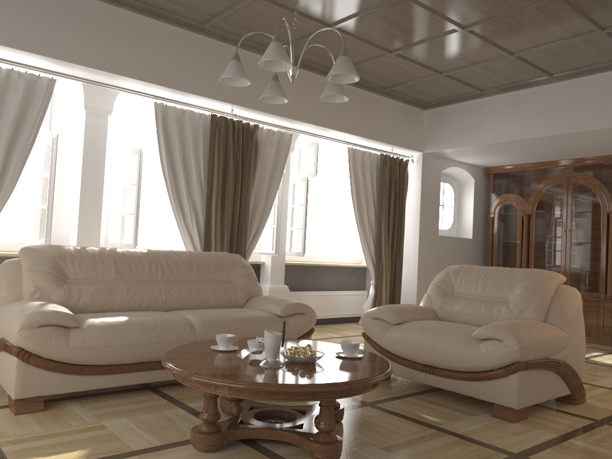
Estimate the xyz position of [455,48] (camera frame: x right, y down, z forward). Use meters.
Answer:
(1.40, -1.69, 4.95)

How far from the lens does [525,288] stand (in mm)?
3710

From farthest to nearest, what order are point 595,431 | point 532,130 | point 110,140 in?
point 532,130
point 110,140
point 595,431

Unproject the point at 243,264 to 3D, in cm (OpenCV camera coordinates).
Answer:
(-53, 29, 446)

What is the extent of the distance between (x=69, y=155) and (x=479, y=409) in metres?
4.09

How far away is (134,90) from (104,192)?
3.77 ft

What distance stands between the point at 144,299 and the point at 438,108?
4582mm

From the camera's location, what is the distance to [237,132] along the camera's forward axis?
522cm

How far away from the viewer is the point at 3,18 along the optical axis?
3.80 metres

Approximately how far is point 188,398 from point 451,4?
3437 millimetres

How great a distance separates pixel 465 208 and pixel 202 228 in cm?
428

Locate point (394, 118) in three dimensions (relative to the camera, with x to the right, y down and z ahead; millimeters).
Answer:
(1094, -1373, 6530)

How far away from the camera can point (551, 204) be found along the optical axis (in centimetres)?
700

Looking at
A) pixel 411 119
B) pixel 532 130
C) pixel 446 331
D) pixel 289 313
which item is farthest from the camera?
pixel 411 119

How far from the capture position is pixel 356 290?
7379mm

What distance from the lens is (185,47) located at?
15.5ft

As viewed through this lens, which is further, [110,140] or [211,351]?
[110,140]

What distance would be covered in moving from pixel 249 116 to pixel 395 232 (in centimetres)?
244

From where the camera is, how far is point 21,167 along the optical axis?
405 centimetres

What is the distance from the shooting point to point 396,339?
3.76 metres

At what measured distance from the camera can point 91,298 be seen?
11.5 feet

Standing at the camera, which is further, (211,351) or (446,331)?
(446,331)

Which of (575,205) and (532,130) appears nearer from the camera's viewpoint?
(532,130)
